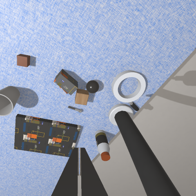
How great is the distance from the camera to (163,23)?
0.410 m

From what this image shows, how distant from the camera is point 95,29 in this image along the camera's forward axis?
385 millimetres

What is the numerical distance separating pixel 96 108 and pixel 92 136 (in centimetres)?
13.7

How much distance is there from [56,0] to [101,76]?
0.243 meters

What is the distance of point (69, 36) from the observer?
380 mm

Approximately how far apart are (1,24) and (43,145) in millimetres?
438

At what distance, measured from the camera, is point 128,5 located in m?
0.374

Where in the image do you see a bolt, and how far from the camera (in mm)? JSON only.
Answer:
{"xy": [75, 109], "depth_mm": 480}

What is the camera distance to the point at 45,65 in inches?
15.90

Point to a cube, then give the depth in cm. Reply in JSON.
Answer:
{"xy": [81, 96], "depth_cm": 42.9}

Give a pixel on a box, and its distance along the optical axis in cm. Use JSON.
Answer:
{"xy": [66, 82], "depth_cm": 38.2}

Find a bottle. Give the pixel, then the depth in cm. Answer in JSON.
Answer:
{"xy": [102, 145], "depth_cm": 48.0}

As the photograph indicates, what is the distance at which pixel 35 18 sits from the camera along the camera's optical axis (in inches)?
13.58

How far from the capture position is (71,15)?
358mm

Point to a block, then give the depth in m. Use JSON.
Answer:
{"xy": [23, 60], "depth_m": 0.360}

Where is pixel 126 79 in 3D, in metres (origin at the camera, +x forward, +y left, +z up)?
(0.470, -0.092, 0.062)

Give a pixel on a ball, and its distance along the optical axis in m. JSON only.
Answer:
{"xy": [92, 86], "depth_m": 0.417}

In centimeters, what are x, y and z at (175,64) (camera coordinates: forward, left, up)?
(47.4, -24.3, 10.8)

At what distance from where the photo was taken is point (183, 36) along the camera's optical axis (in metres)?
0.436
